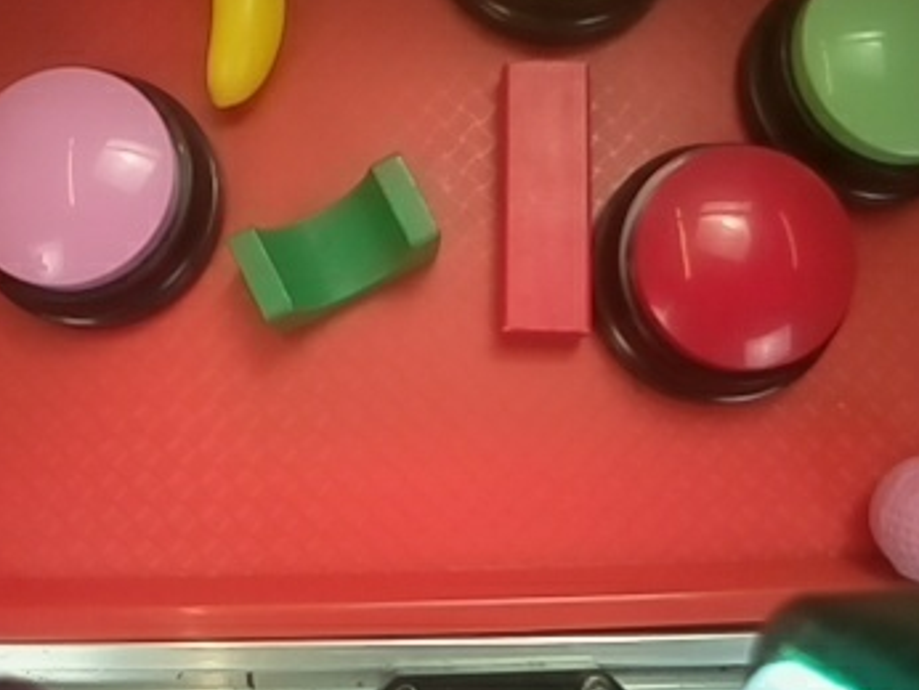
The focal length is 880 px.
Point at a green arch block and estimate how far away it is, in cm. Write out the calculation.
Pixel: (333, 248)
Opposite edges: (251, 290), (426, 201)
Size in the image = sqrt((426 - 251)^2 + (290 - 201)^2) = 196 px
Real size: about 6.2 cm
Depth = focal length * real size / size in the image = 880 * 6.2 / 196 = 27.8 cm
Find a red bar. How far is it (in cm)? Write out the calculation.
Pixel: (545, 197)
Opposite edges: (547, 62), (547, 335)
Size in the image = 335 - 62 = 273 px
Real size: about 9.2 cm
Depth = focal length * real size / size in the image = 880 * 9.2 / 273 = 29.7 cm
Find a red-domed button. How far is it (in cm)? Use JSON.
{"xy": [726, 264], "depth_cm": 26.9}
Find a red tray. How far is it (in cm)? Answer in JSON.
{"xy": [418, 529], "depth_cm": 29.2}
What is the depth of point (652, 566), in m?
0.293
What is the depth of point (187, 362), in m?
0.294
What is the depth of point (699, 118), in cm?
30.0
